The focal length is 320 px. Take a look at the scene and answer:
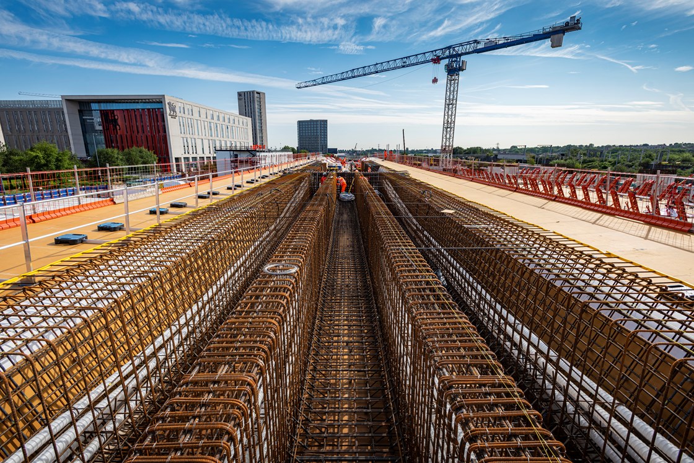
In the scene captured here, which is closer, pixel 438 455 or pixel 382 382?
pixel 438 455

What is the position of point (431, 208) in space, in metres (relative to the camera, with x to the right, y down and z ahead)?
(2.80, -0.76, 10.46)

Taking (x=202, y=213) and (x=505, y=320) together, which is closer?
(x=505, y=320)

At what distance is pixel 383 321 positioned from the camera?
6.84 m

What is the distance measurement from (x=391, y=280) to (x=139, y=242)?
493 centimetres

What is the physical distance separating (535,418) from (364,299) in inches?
246

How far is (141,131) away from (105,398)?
81.6m

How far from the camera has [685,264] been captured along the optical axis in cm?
642

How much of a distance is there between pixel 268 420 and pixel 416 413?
177 centimetres

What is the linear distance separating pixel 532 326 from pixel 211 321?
5456 millimetres

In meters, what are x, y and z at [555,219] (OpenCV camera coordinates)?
(7.20, -0.41, 10.91)

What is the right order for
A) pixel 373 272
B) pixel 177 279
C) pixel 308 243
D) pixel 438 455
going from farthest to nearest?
pixel 373 272 → pixel 308 243 → pixel 177 279 → pixel 438 455

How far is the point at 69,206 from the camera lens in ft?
43.0

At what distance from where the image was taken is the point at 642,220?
34.0ft

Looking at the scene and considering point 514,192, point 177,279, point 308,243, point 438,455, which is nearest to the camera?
point 438,455

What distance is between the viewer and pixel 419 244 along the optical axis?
36.6 ft

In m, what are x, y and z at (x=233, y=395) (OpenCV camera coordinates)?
(-0.98, 1.41, 2.72)

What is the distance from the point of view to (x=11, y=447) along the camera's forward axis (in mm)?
3189

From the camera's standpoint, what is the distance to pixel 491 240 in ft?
21.6

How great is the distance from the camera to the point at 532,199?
1575cm

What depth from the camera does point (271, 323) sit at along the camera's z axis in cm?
362

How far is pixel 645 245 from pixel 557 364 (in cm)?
618
